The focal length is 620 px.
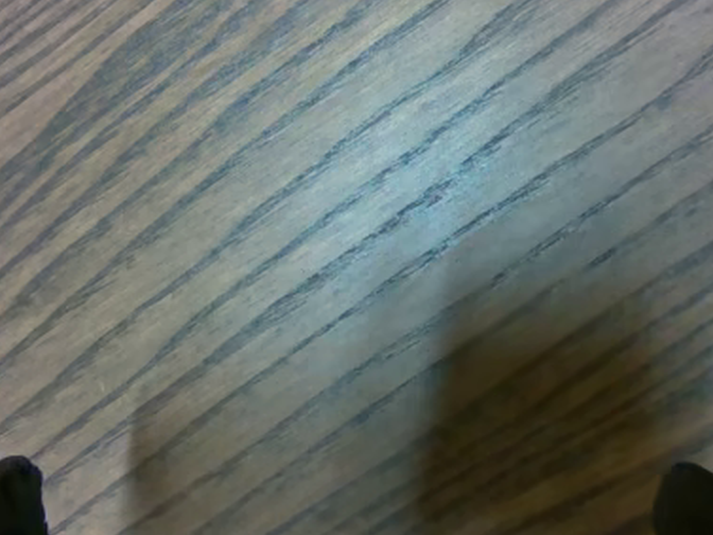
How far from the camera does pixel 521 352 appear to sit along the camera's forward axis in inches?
4.49

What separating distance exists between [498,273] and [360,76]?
0.048m

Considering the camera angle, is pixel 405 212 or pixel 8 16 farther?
pixel 8 16

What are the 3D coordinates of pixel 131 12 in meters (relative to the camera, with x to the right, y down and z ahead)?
(-0.049, -0.056, 0.134)

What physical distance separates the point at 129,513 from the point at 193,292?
48 millimetres

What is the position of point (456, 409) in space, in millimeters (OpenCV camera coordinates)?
(19, 27, 116)

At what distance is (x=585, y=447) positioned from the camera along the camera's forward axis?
0.111m

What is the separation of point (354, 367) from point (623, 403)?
0.050 meters

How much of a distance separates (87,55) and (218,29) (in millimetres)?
31

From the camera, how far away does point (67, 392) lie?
0.432 ft

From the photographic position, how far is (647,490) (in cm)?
10.8

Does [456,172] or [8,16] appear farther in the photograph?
[8,16]

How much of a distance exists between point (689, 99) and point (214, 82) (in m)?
0.093

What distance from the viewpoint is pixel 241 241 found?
0.126m

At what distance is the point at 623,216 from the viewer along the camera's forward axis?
0.367 ft

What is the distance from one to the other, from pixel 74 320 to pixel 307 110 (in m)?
0.067

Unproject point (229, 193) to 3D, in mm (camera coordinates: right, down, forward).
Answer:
(-26, -15, 127)

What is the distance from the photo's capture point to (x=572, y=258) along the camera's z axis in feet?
0.371

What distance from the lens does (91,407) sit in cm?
13.0

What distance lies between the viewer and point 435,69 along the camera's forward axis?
4.73 inches

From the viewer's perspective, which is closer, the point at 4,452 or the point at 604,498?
the point at 604,498
